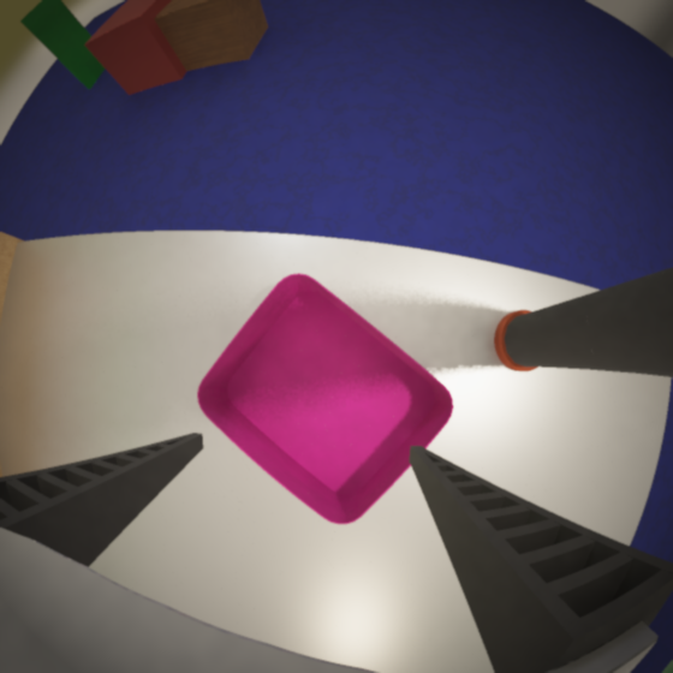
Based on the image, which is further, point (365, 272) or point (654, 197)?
point (654, 197)

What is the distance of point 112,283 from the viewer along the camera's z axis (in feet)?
1.55

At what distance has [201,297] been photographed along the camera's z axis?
0.45m

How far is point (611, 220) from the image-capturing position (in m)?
0.98

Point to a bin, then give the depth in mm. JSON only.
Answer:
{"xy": [322, 399], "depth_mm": 419}

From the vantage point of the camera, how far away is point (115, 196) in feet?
3.95

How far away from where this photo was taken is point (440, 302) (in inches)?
16.50

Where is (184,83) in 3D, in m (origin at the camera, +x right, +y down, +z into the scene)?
(-0.901, -1.500, 1.249)

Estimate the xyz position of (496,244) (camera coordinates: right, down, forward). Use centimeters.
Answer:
(60.3, -34.5, 102.4)

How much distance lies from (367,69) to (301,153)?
658mm

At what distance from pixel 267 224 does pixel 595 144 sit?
5.749ft

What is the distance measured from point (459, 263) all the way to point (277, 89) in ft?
4.67

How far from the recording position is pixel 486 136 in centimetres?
106.4

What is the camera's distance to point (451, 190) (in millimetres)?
1056

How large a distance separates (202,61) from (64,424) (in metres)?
1.97

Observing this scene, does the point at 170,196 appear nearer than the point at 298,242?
No

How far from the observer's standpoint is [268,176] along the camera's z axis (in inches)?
44.28

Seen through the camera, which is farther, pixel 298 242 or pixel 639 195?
pixel 639 195
